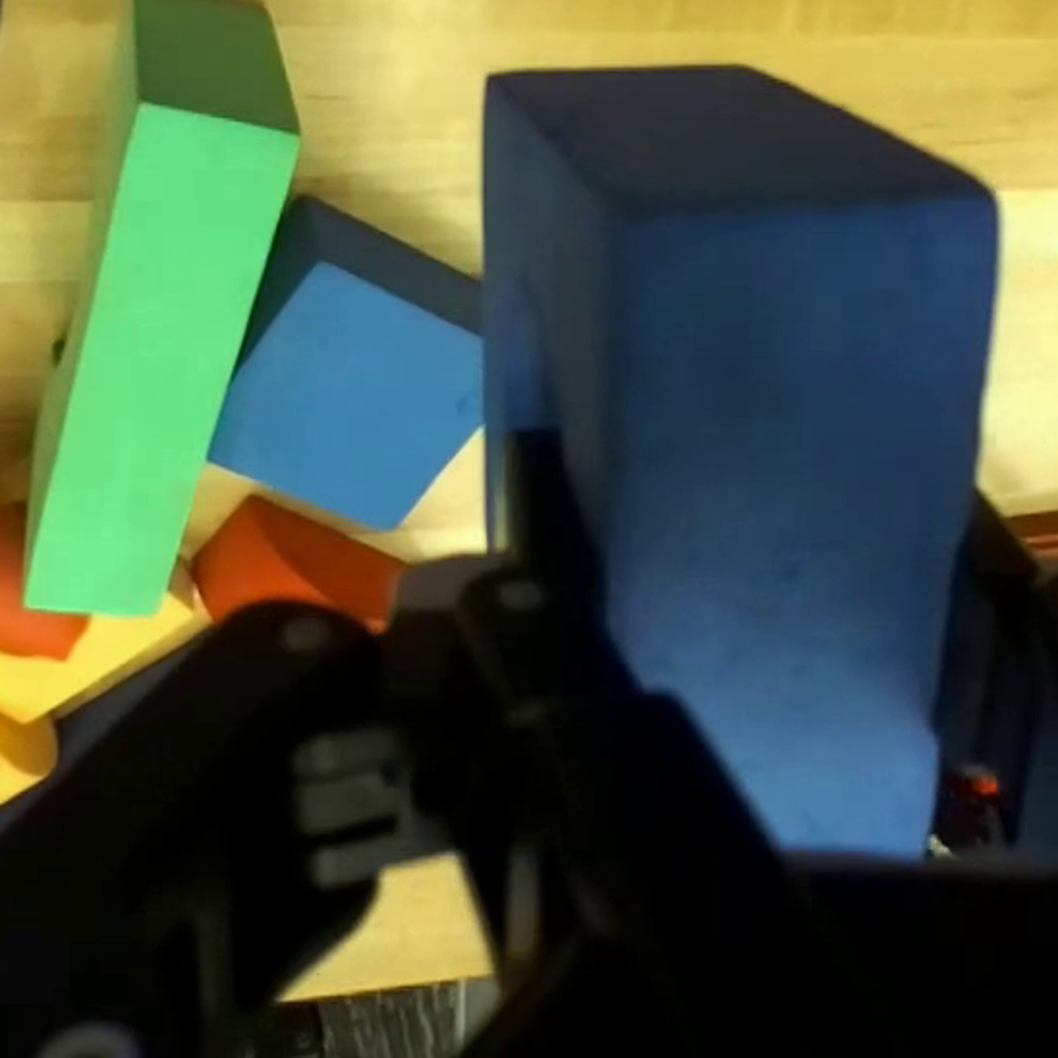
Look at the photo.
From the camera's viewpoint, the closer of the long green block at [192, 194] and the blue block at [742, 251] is the blue block.
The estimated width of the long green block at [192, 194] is four centimetres.
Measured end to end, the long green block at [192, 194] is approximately sixteen centimetres.
